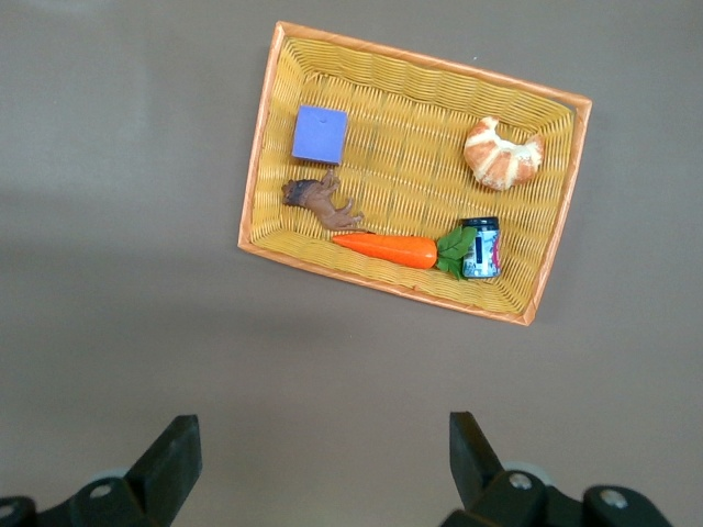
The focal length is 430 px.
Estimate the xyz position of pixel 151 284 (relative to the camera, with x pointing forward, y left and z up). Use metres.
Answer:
(0.626, 0.300, -0.029)

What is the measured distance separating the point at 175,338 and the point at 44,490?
33.9 centimetres

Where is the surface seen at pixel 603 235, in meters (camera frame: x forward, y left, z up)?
(0.575, -0.340, 0.040)

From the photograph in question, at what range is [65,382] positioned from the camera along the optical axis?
0.652 meters

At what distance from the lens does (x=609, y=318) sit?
587 millimetres

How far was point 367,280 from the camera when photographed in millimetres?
545

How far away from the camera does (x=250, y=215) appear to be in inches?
21.36

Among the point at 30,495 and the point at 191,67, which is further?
the point at 30,495

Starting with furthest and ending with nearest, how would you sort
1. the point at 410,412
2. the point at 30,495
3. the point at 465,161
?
the point at 30,495 → the point at 410,412 → the point at 465,161

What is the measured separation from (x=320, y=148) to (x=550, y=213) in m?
0.299

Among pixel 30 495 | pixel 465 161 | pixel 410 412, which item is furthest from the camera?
pixel 30 495

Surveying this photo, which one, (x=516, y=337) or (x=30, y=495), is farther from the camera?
(x=30, y=495)

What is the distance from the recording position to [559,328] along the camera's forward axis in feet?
1.947

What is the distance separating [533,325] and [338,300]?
0.276m

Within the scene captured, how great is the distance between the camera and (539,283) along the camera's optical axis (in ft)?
1.746

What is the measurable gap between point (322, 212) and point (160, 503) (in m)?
0.471

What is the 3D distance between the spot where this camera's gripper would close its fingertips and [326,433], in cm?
50.6

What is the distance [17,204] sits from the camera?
62.8 centimetres

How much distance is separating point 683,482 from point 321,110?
2.371 feet

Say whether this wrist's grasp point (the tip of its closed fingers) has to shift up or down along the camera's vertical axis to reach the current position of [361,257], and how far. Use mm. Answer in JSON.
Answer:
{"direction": "up", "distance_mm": 70}

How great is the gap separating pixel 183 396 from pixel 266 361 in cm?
14.2

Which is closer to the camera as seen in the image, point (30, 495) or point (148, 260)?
point (148, 260)

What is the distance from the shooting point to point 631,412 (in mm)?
600

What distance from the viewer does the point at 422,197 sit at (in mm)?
585

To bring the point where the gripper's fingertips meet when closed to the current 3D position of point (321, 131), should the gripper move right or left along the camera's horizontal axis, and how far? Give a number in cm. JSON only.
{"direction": "left", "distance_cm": 2.9}

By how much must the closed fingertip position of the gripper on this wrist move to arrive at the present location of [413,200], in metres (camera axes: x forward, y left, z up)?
(0.423, -0.093, 0.149)

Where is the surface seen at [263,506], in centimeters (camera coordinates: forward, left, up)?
(65.3, 14.1, -37.4)
